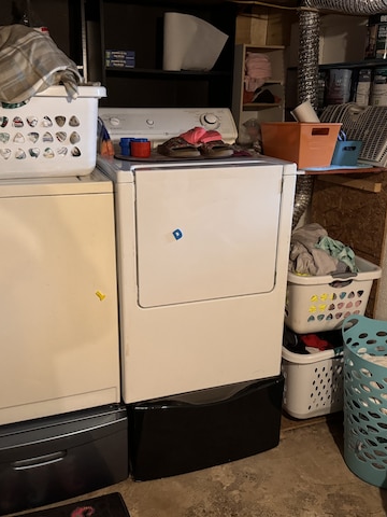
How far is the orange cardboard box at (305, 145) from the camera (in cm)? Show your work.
Opposite edges: (261, 144), (335, 147)
Real size ~ 28.5 cm
Size in pixels = sqrt((335 - 261)**2 + (147 - 144)**2) = 74 px
Focal length ~ 500 px
Distance from the camera = focal length * real size / size in pixels = 500 * 28.5 / 74 = 192.6 cm
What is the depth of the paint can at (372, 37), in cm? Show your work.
Opposite edges: (373, 15), (370, 59)
Real size ~ 17.7 cm
Size in pixels = sqrt((373 - 370)**2 + (59 - 15)**2) = 44 px
Distance from the camera = focal length * real size / size in pixels = 500 * 17.7 / 44 = 201.1 cm
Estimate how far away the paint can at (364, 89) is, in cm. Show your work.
Opposite edges: (365, 68), (362, 105)
Real size ~ 16.1 cm
Size in pixels = sqrt((365 - 362)**2 + (105 - 68)**2) = 37 px
Distance from the camera = focal length * real size / size in pixels = 500 * 16.1 / 37 = 217.6 cm
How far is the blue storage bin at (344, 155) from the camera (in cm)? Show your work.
Opposite edges: (333, 153), (360, 153)
Real size ~ 11.1 cm
Size in pixels = 360 - 333 = 27 px
Distance from the camera = focal length * real size / size in pixels = 500 * 11.1 / 27 = 205.6 cm
